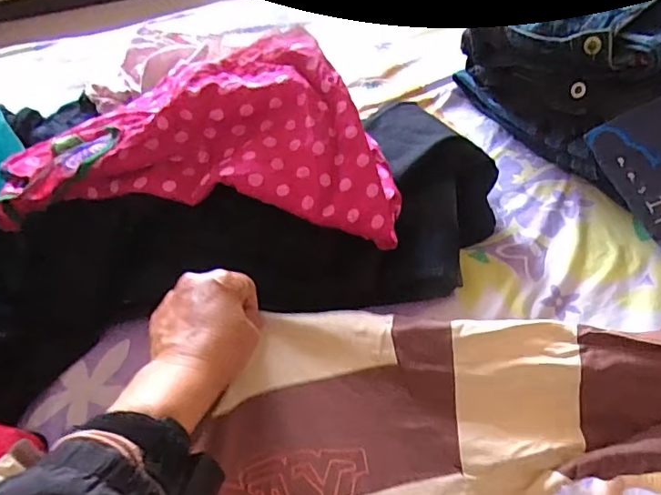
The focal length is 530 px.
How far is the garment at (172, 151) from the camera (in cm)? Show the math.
Endpoints: (1, 169), (398, 189)
Physical size ≈ 43.1 cm
Size in pixels = √((398 − 1)² + (189 − 169)²) = 398 px
Depth = focal length × physical size ÷ size in pixels = 530 × 43.1 ÷ 398 = 57.4 cm
